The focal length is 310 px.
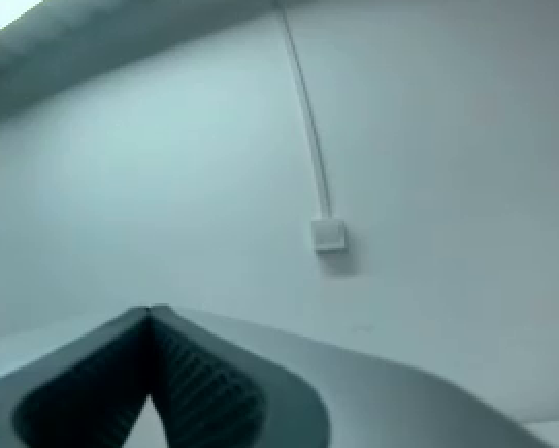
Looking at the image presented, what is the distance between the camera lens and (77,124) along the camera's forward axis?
1.199 m

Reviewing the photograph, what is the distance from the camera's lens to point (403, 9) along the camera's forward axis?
1.031 metres

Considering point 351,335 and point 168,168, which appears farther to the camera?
point 168,168

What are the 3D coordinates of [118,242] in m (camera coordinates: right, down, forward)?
(-0.594, 0.092, 1.087)

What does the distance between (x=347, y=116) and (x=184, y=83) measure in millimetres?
643

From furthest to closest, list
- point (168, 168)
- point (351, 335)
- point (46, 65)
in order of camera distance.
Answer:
point (46, 65), point (168, 168), point (351, 335)

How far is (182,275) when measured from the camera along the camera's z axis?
1037 mm

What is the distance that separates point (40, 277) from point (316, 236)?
3.825 feet

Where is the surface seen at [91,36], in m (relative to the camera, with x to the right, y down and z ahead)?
(-0.968, -1.033, 1.273)

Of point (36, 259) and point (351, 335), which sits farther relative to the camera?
point (36, 259)

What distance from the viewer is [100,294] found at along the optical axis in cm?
106.7

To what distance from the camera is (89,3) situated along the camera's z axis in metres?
1.152

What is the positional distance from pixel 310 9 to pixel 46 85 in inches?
57.64

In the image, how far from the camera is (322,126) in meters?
1.031

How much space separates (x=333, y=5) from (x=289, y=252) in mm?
928

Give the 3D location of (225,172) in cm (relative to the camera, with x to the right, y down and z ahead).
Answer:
(-17.7, -17.4, 106.2)

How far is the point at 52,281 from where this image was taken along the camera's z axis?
1106 mm

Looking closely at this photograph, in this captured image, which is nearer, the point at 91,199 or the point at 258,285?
the point at 258,285

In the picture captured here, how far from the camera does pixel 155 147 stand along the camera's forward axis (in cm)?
111.7

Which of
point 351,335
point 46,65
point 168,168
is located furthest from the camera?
point 46,65

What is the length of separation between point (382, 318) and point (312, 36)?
3.141 ft

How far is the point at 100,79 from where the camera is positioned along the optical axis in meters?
1.215

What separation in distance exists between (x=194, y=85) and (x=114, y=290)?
0.870 meters
